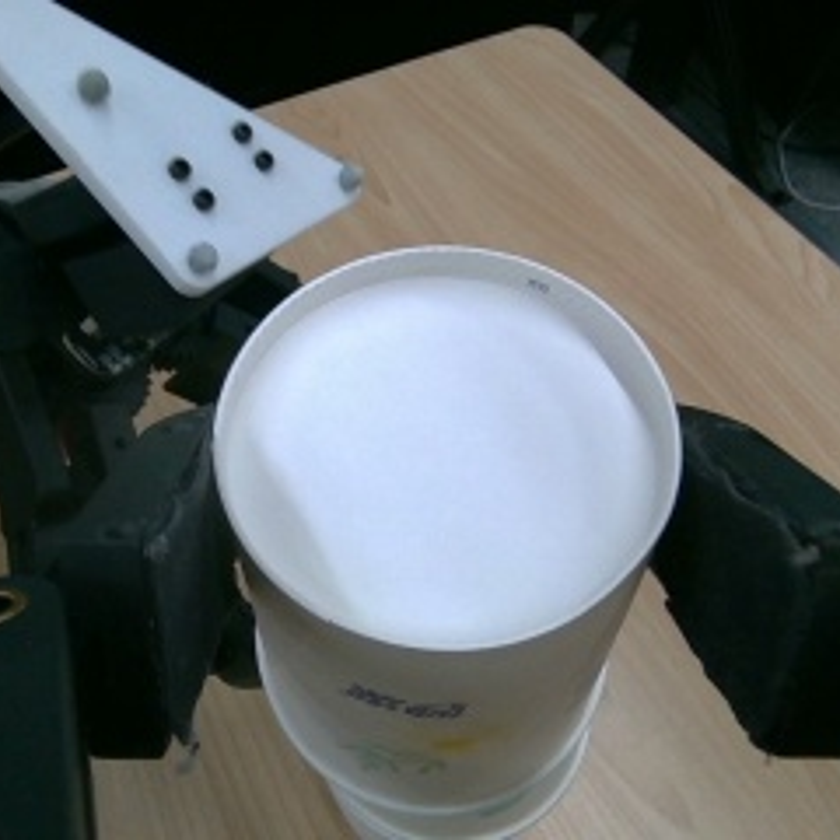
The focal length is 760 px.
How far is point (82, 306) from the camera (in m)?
0.178
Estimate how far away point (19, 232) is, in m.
0.168
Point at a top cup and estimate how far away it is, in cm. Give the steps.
Position in the image: (446, 526)
Endpoints: (236, 542), (656, 542)
Size in pixels = 656 - 236 = 420 px
Actual size ≈ 4.4 cm
Distance from the camera = focal length * actual size / size in pixels = 760 * 4.4 / 420 = 8.0 cm
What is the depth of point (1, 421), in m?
0.169
